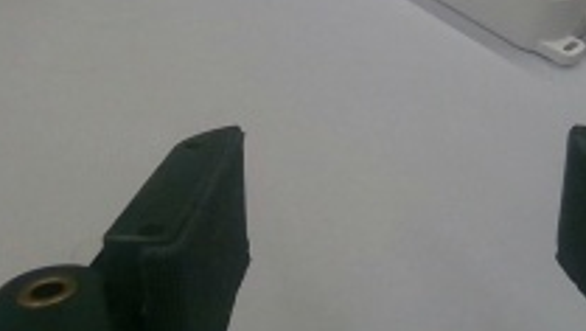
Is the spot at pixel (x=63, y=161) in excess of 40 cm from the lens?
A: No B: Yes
A: No
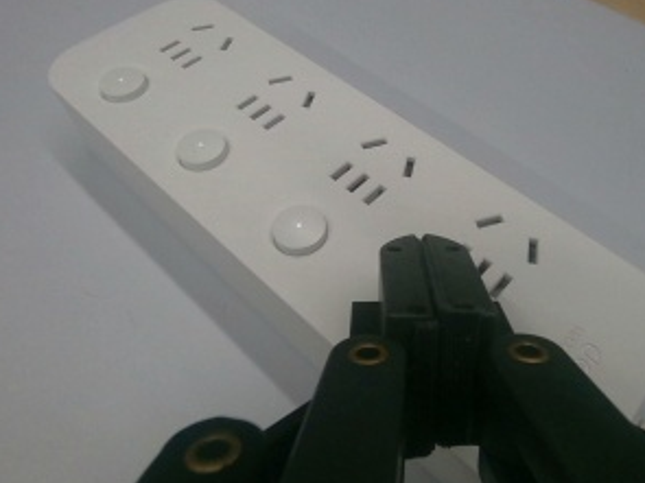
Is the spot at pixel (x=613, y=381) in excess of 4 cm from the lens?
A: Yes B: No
A: Yes
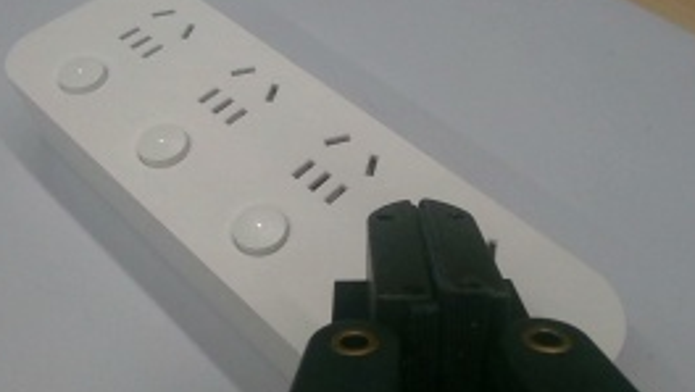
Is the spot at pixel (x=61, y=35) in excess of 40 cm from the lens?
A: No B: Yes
A: No
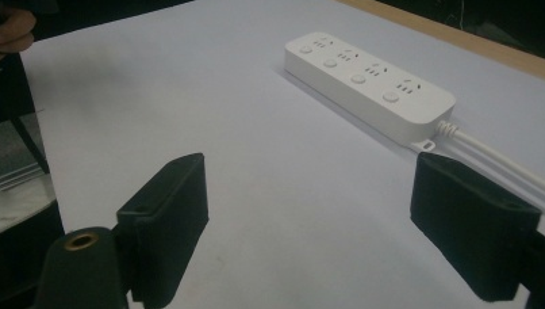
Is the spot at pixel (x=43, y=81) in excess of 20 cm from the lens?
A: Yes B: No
A: Yes
